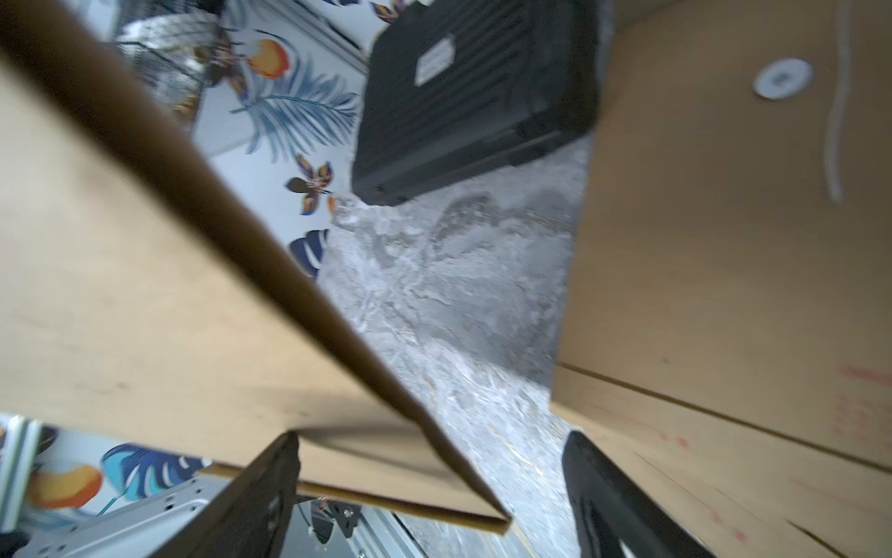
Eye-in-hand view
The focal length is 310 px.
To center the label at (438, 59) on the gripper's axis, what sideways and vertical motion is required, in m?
Move the gripper 0.004 meters right and 0.137 meters up.
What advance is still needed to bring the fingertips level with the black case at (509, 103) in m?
Around 0.264 meters forward.
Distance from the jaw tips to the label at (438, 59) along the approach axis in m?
0.398 meters in the pointing direction.
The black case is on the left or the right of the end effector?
Should be right.
